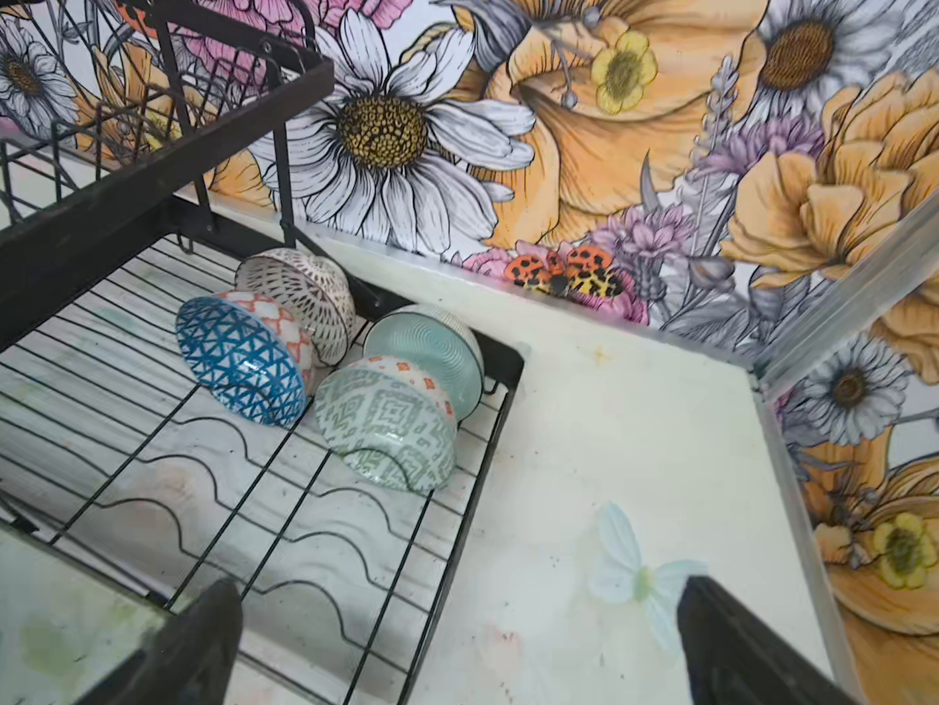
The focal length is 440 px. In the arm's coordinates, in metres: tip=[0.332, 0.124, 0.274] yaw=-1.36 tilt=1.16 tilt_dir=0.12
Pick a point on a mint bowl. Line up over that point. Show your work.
Mint bowl: pixel (430, 346)
Going straight down, the gripper lands at: (382, 696)
Error right in the image: about 0.013 m
Error up in the image: about 0.215 m
Image right, in the arm's axes = (cos(yaw), sin(yaw)) = (cos(-1.36), sin(-1.36)) = (0.209, -0.978)
Image up, in the arm's axes = (-sin(yaw), cos(yaw)) = (0.978, 0.209)
Move = error right * image right + error up * image up = 0.013 * (0.209, -0.978) + 0.215 * (0.978, 0.209) = (0.213, 0.032) m
Target = tip + move = (0.332, 0.124) + (0.213, 0.032) = (0.545, 0.156) m
Distance to move = sqrt(0.213^2 + 0.032^2) = 0.215 m
Lined up to begin with (within 0.02 m)? 0.215 >= 0.02, so no
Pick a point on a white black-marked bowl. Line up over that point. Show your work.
White black-marked bowl: pixel (306, 290)
Going straight down, the gripper lands at: (382, 696)
Error right in the image: about -0.092 m
Error up in the image: about 0.247 m
Image right, in the arm's axes = (cos(yaw), sin(yaw)) = (cos(-1.36), sin(-1.36)) = (0.209, -0.978)
Image up, in the arm's axes = (-sin(yaw), cos(yaw)) = (0.978, 0.209)
Move = error right * image right + error up * image up = -0.092 * (0.209, -0.978) + 0.247 * (0.978, 0.209) = (0.222, 0.142) m
Target = tip + move = (0.332, 0.124) + (0.222, 0.142) = (0.554, 0.266) m
Distance to move = sqrt(0.222^2 + 0.142^2) = 0.264 m
Lined up to begin with (within 0.02 m)? 0.264 >= 0.02, so no
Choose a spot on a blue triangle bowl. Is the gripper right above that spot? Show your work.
Blue triangle bowl: pixel (234, 357)
Going straight down, the gripper lands at: (382, 696)
Error right in the image: about -0.154 m
Error up in the image: about 0.226 m
Image right, in the arm's axes = (cos(yaw), sin(yaw)) = (cos(-1.36), sin(-1.36)) = (0.209, -0.978)
Image up, in the arm's axes = (-sin(yaw), cos(yaw)) = (0.978, 0.209)
Move = error right * image right + error up * image up = -0.154 * (0.209, -0.978) + 0.226 * (0.978, 0.209) = (0.189, 0.198) m
Target = tip + move = (0.332, 0.124) + (0.189, 0.198) = (0.521, 0.322) m
Distance to move = sqrt(0.189^2 + 0.198^2) = 0.274 m
Lined up (within 0.02 m)? 0.274 >= 0.02, so no
